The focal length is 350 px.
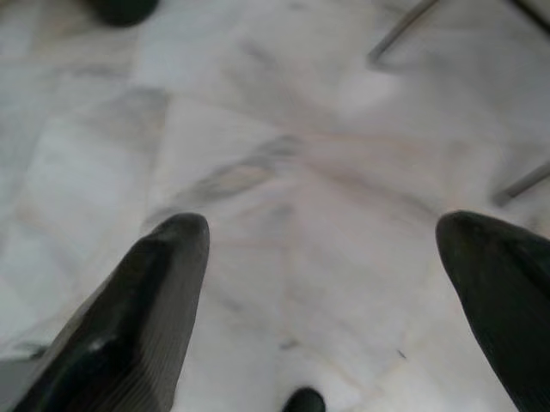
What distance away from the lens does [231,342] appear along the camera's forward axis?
65.2cm

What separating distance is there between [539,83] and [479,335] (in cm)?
100.0

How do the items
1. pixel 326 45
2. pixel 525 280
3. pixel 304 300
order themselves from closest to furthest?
pixel 525 280
pixel 304 300
pixel 326 45

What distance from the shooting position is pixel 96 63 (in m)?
0.933

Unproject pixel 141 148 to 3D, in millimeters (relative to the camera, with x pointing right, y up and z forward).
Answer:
(-313, 123, 837)

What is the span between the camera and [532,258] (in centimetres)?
6.6

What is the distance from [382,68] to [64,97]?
0.818 meters

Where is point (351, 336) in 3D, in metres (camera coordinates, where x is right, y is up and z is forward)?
(0.143, -0.246, 0.624)

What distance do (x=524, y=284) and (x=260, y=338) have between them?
632mm

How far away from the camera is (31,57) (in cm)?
98.4

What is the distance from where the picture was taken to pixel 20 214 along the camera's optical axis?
2.760 feet

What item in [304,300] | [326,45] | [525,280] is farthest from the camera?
[326,45]

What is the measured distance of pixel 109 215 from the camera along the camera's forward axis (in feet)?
2.640

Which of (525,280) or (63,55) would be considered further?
(63,55)

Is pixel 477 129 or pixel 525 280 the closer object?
pixel 525 280

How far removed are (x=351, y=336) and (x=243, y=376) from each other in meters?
0.208

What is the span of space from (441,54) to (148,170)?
30.10 inches

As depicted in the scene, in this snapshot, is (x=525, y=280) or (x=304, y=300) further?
(x=304, y=300)

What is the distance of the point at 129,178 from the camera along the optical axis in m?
0.821

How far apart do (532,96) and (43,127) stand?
1208mm

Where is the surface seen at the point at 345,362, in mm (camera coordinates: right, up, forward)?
(128, -287, 611)

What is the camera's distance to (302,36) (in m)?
0.877

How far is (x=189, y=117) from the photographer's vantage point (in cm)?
84.4
